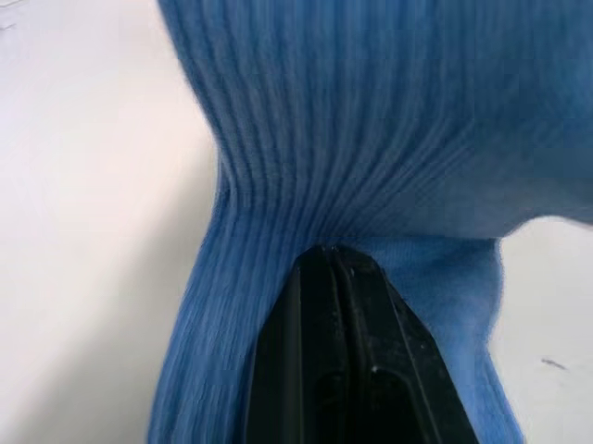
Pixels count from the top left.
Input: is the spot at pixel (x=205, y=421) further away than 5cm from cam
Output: Yes.
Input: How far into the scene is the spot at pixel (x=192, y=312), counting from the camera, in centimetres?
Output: 8.1cm.
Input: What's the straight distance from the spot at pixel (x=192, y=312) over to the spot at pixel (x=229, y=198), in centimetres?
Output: 2.7cm.
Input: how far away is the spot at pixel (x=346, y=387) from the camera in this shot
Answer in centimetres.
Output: 5.6cm.
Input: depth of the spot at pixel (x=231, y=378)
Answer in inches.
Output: 2.9in.
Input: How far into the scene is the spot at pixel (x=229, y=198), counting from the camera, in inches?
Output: 3.3in.
